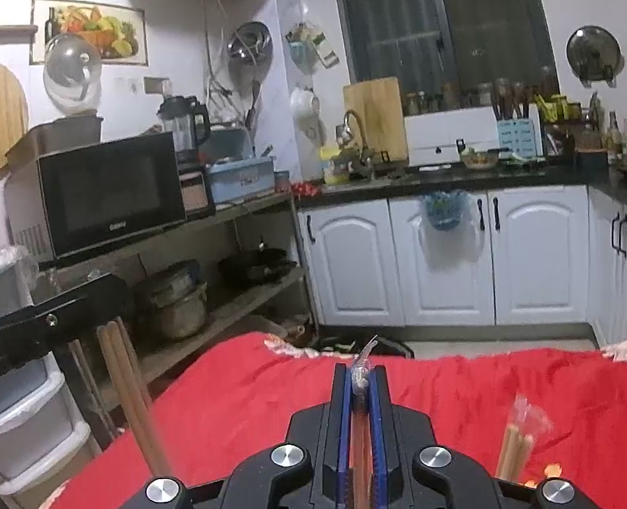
The distance from the camera to the black microwave at pixel x=109, y=190 is 37.1 in.
Judging by eye, the wooden cutting board at pixel x=373, y=117 is 82.8 in from the camera.
Relative to the camera, the red cloth at pixel x=622, y=424 sits at a depth of 11.7 in.
In the comparison between point x=236, y=341 and point x=337, y=448, the closer to the camera is point x=337, y=448.
The z-distance from the camera to point x=555, y=282 is 55.7 in.
From the viewpoint of this photo, point x=288, y=142 is 81.8 in away.
Point x=54, y=387 is at a depth of 32.1 in.
